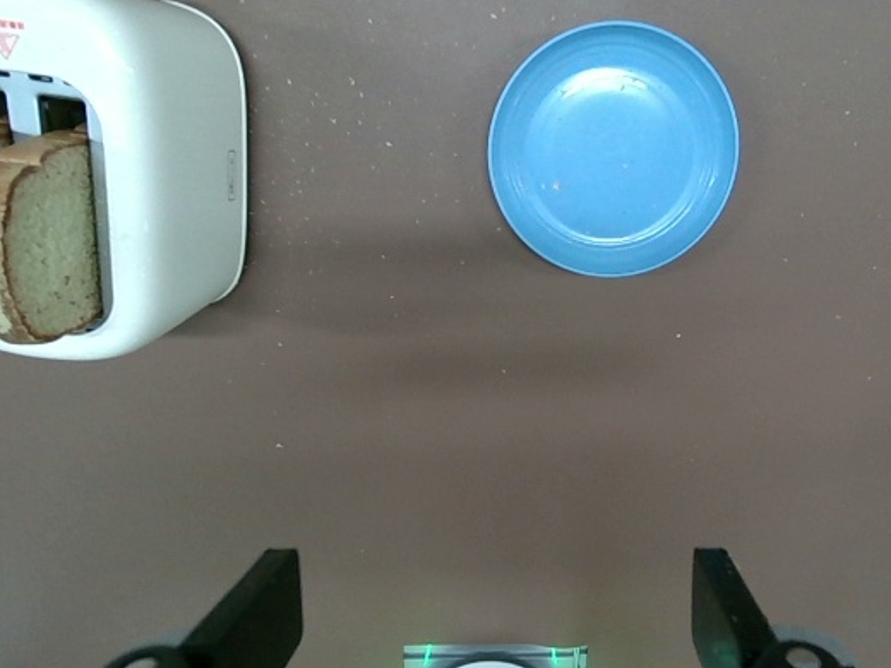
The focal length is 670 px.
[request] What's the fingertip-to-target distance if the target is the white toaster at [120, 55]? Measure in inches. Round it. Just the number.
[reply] 14
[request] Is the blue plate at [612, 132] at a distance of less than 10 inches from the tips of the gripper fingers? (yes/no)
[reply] no
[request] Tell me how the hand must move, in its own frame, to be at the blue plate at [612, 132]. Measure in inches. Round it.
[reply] right: 3, up: 7, forward: 15
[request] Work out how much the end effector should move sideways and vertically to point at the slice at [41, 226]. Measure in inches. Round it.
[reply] left: 10, up: 4
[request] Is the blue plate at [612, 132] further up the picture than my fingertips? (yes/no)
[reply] yes
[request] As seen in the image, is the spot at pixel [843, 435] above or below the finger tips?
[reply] above
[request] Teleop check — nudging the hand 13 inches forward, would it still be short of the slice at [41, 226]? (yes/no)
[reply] no
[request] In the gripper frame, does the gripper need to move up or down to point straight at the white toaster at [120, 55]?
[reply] up
